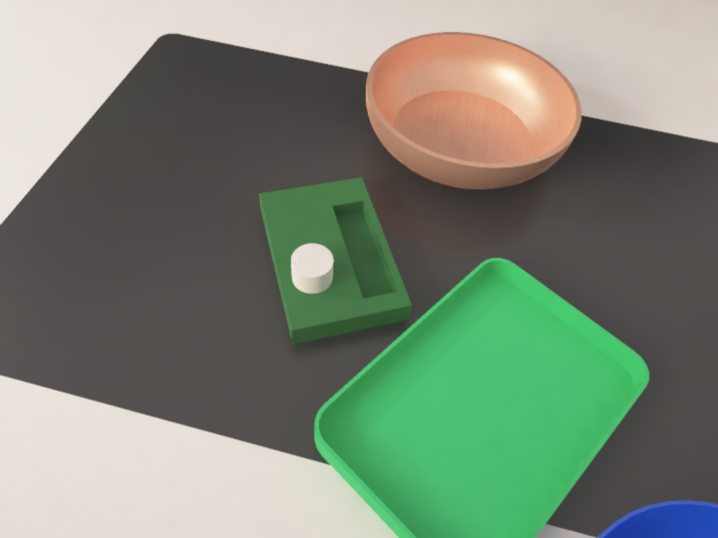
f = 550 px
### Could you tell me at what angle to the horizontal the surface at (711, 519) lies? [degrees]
77

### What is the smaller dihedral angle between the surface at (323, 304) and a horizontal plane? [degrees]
0

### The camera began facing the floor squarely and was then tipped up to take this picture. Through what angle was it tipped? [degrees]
36

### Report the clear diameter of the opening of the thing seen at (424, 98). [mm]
170

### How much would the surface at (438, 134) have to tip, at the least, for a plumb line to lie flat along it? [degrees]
90

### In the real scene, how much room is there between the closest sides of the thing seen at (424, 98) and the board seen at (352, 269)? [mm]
32

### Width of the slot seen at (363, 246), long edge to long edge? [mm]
25

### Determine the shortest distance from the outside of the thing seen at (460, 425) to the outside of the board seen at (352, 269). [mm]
10

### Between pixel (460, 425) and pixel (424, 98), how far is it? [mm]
316

